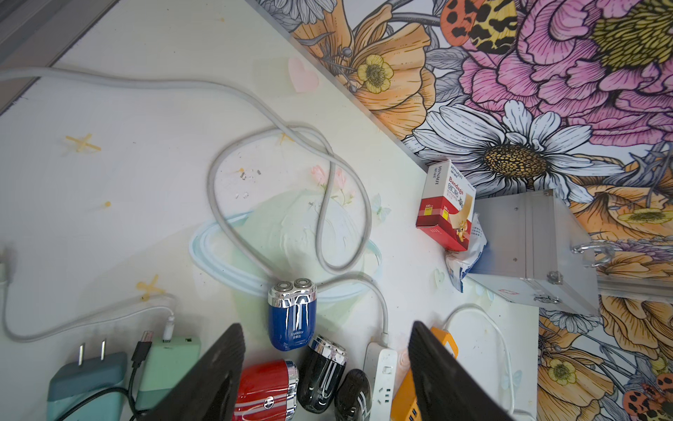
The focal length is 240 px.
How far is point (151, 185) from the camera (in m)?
0.234
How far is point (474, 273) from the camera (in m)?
0.477
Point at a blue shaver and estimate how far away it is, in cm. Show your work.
Location: (292, 317)
Edge pixels: (268, 314), (315, 314)
Span in pixels = 315 − 268 = 47 px
Physical span ≈ 5.3 cm
Distance = focal length × physical span ÷ span in pixels = 240 × 5.3 ÷ 47 = 27.1 cm
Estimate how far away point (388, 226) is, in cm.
41.0
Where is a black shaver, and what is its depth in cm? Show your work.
Location: (322, 375)
Edge pixels: (303, 369), (339, 381)
Span in pixels = √((339 − 303)² + (381 − 369)²) = 38 px
Physical span ≈ 4.7 cm
Distance = focal length × physical span ÷ span in pixels = 240 × 4.7 ÷ 38 = 29.7 cm
